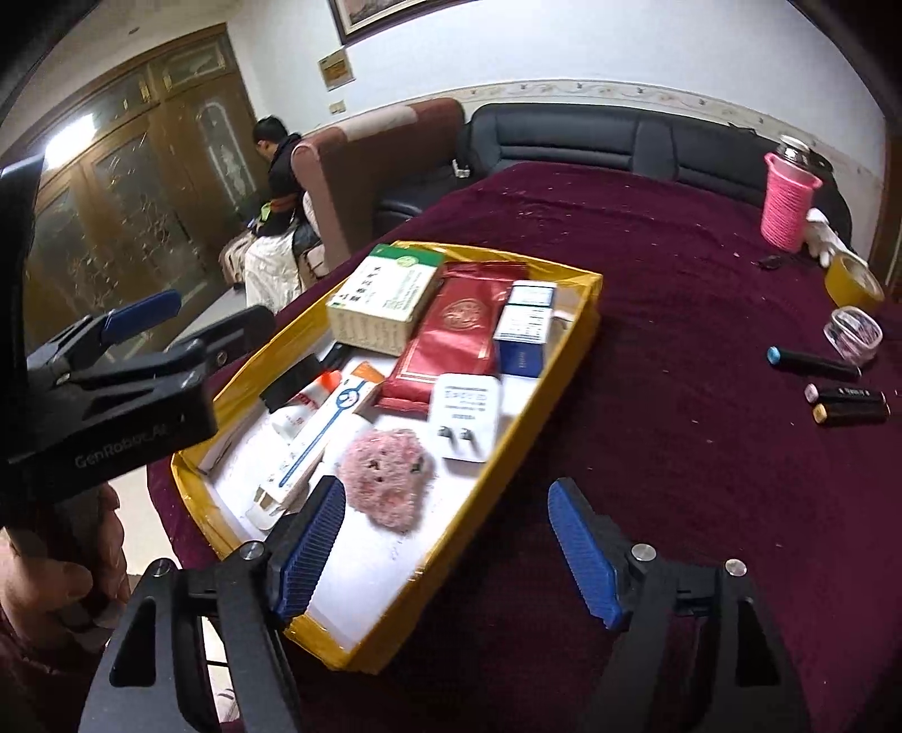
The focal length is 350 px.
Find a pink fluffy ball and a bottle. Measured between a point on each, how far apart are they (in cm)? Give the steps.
Pink fluffy ball: at (383, 469), depth ≈ 18.3 cm
Bottle: at (286, 421), depth ≈ 22.4 cm
Offset in the image plane ≈ 8.0 cm
Depth offset = 22.4 - 18.3 = 4.1 cm
Straight-line distance = sqrt(offset in the image plane^2 + depth offset^2) = sqrt(8.0^2 + 4.1^2) = 9.0 cm
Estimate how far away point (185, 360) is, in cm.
8.5
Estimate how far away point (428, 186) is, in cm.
132.4
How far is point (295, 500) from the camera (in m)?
0.20
